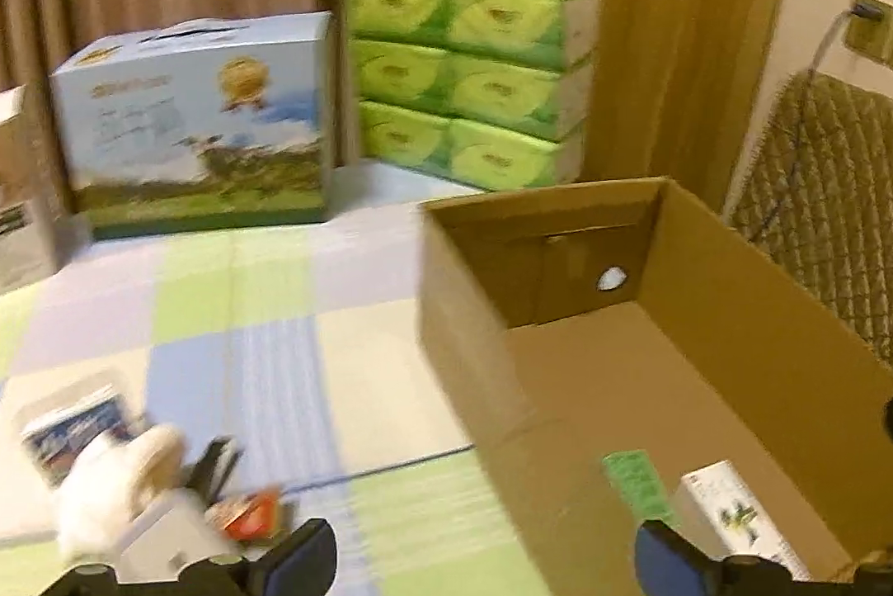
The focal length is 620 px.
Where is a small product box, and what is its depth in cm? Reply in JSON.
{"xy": [492, 158], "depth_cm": 66.2}
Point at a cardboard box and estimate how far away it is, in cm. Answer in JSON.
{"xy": [199, 121], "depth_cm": 51.1}
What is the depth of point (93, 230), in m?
0.557
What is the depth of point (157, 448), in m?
0.336
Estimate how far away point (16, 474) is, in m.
0.359
